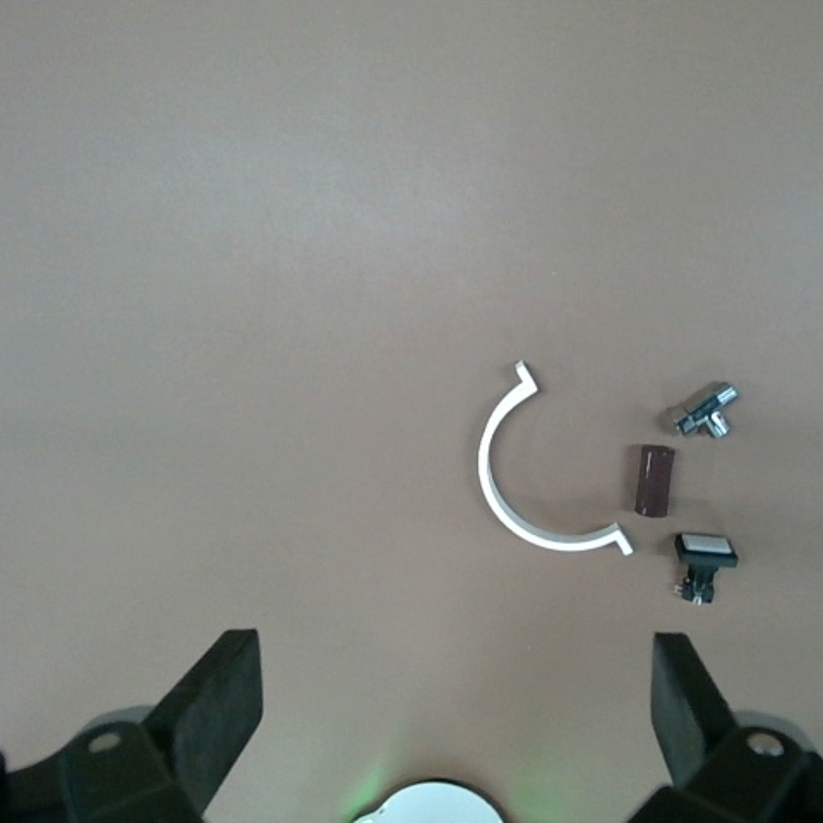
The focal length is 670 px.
the small brown block at (652, 477) lateral position vs fingertips ... right: 14.6 cm
forward reach from the gripper tips to the small brown block at (652, 477) ... 42.2 cm
